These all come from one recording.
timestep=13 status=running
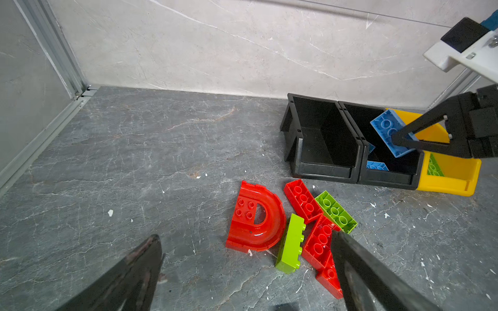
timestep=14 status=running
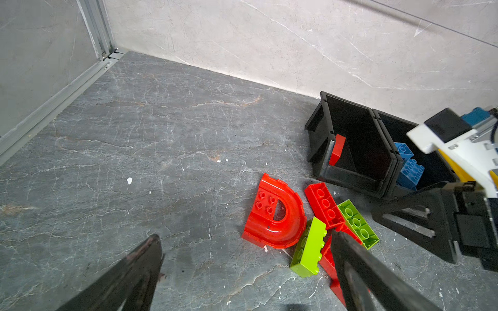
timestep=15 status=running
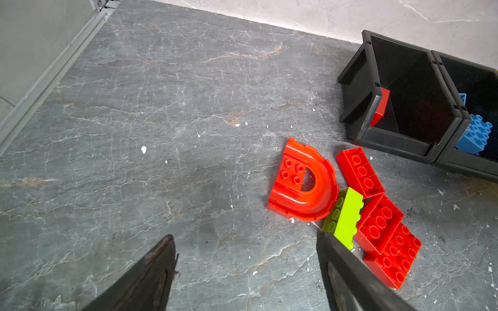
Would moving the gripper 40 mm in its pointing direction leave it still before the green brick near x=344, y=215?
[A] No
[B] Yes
B

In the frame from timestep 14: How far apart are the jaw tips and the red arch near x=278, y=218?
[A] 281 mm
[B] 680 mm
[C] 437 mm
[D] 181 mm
D

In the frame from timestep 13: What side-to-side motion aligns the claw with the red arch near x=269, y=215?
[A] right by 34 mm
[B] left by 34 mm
A

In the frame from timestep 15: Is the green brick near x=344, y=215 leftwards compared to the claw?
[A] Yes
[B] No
B

